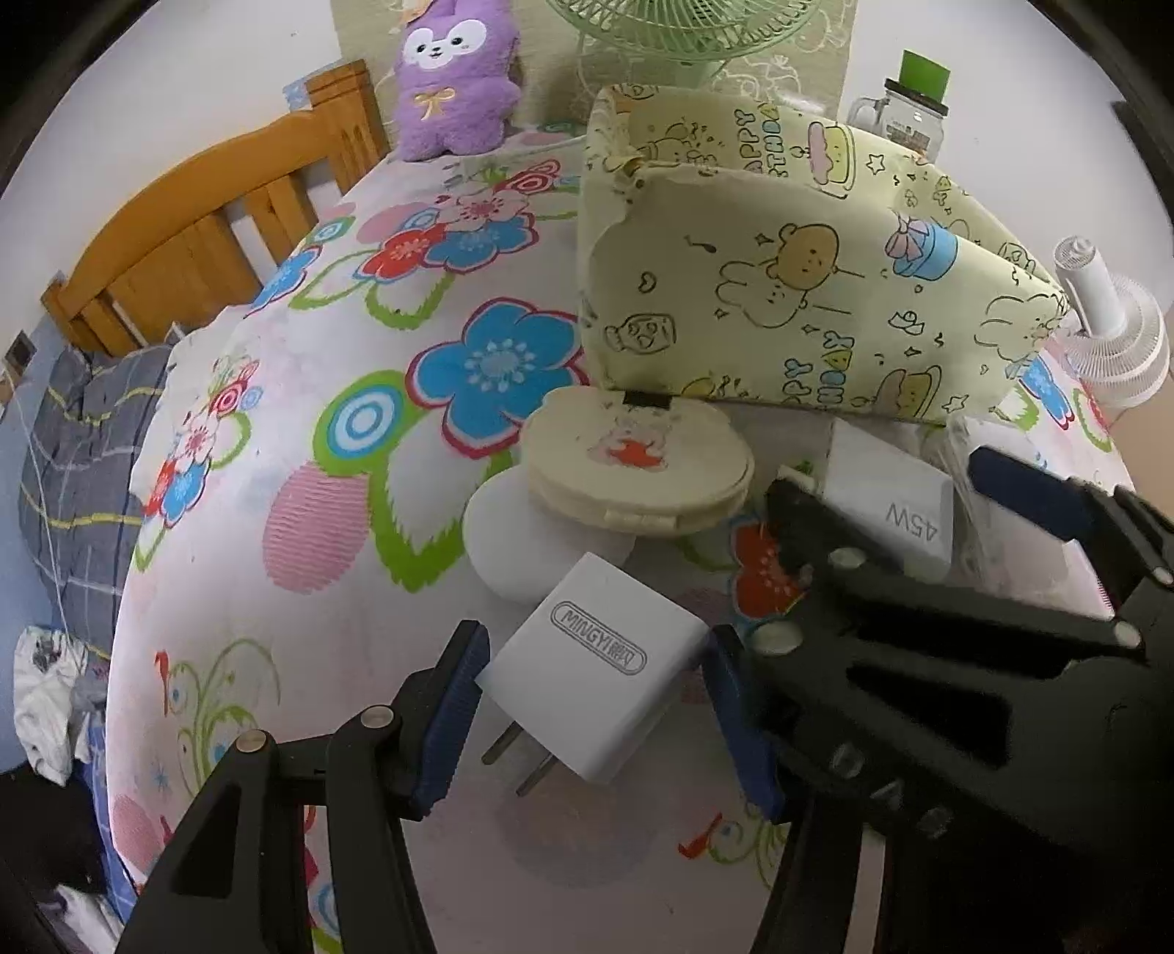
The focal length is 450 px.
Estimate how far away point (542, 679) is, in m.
0.100
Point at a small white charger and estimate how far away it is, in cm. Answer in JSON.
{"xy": [588, 674], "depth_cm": 9.9}
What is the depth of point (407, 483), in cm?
16.6
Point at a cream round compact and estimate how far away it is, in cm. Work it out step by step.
Position in the image: (646, 465)
Opposite edges: (522, 450), (751, 476)
Size in the image = √((751 − 522)² + (476 − 450)²) = 230 px
True size ≈ 7.1 cm
Depth = focal length × true size / size in the image = 450 × 7.1 / 230 = 13.9 cm
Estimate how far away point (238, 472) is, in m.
0.172
